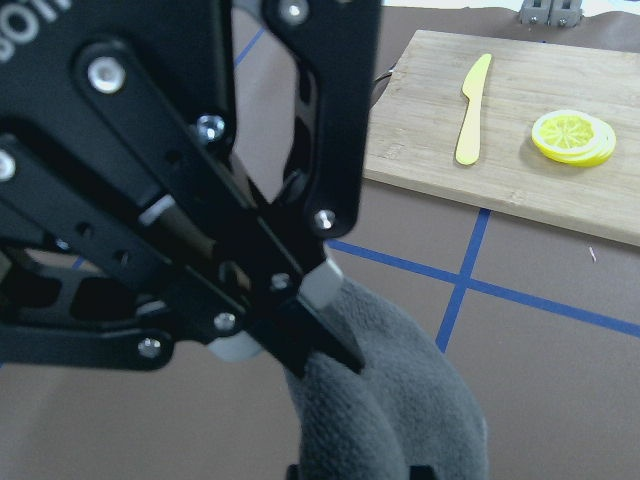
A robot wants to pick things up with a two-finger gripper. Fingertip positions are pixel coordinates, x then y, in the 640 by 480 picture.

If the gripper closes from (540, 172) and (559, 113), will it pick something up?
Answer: Yes

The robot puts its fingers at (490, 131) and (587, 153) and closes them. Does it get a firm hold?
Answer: No

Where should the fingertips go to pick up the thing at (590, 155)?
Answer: [[520, 136], [622, 155]]

